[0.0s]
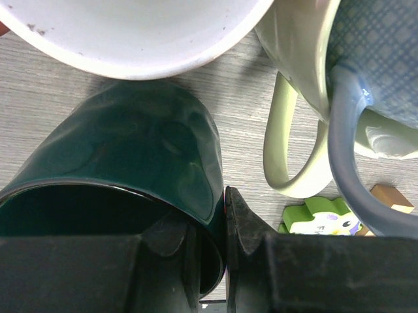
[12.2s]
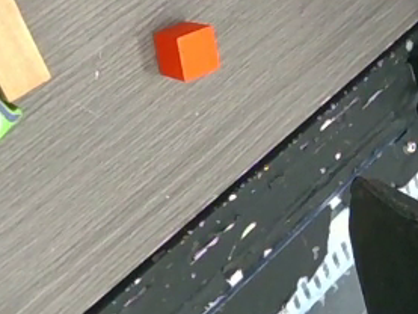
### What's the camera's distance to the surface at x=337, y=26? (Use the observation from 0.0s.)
Somewhere near 0.080 meters.

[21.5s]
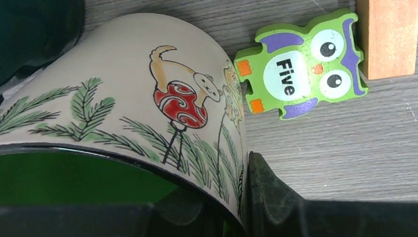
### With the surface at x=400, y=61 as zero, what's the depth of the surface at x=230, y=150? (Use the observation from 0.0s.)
It's 0.130 meters farther away.

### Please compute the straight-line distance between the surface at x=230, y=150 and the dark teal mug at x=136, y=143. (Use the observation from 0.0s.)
0.104 meters

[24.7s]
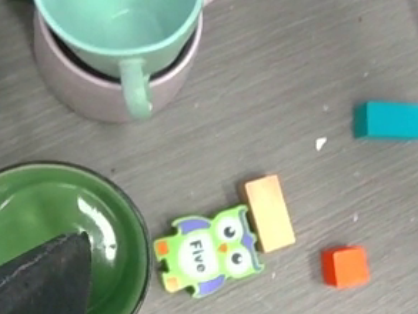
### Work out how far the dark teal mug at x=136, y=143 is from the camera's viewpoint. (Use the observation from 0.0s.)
Depth: 0.100 meters.

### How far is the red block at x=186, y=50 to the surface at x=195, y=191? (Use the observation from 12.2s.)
Roughly 0.099 meters.

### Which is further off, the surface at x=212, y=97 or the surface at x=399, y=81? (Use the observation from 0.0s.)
My answer is the surface at x=212, y=97.

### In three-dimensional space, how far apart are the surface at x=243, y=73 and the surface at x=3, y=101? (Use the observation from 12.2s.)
The distance is about 0.161 meters.

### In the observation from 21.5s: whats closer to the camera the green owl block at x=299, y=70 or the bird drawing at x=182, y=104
The bird drawing is in front.

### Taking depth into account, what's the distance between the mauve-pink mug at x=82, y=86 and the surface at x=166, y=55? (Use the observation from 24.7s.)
Straight line: 0.072 meters.

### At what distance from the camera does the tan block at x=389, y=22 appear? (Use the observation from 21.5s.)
I'd estimate 0.138 meters.

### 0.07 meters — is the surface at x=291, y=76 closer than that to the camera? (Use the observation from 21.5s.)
No.

